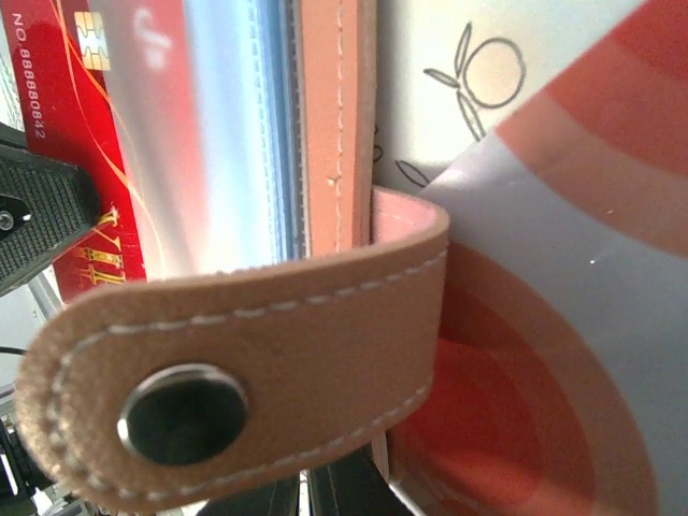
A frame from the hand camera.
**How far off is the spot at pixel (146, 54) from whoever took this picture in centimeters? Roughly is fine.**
Depth: 8 cm.

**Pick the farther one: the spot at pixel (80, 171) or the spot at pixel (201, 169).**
The spot at pixel (80, 171) is more distant.

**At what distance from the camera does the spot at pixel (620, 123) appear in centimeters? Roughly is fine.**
Somewhere near 4 cm.

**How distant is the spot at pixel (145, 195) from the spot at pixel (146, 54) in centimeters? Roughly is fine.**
Roughly 3 cm.

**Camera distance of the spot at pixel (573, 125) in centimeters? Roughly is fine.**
Roughly 5 cm.

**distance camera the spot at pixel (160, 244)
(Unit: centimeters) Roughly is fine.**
Depth: 11 cm.

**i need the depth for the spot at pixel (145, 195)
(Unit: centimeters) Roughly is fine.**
Its depth is about 10 cm.

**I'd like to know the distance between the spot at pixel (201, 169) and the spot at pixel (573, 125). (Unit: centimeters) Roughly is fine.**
They're about 6 cm apart.

